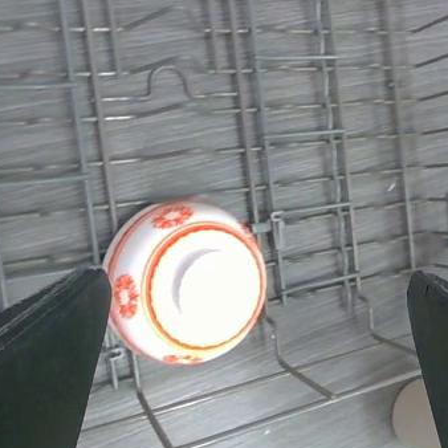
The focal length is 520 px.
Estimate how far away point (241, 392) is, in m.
0.388
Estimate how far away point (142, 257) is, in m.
0.312
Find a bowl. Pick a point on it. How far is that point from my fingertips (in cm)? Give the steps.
Where the fingertips would meet: at (257, 278), depth ≈ 14.9 cm
Bowl: at (183, 265), depth ≈ 30.5 cm
Ahead = object depth − fingertip depth = 30.5 − 14.9 = 15.6 cm
Right of the fingertips ≈ -4.7 cm
Down from the fingertips ≈ 1.1 cm
Straight-line distance = √(ahead² + right² + down²) = √(15.6² + (-4.7)² + 1.1²) = 16.3 cm
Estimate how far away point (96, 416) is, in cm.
34.4
